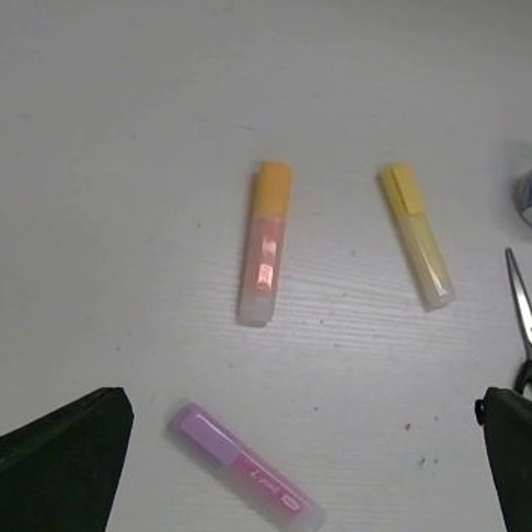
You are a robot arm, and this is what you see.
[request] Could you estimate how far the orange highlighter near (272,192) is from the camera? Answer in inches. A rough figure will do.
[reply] 16 inches
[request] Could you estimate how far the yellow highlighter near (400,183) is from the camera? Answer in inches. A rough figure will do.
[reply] 18 inches
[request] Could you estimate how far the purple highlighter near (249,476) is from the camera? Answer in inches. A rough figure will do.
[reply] 15 inches
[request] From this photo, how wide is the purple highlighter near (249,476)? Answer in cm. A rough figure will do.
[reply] 3 centimeters
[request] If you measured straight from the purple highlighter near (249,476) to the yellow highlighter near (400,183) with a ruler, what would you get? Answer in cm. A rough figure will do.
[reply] 25 centimeters
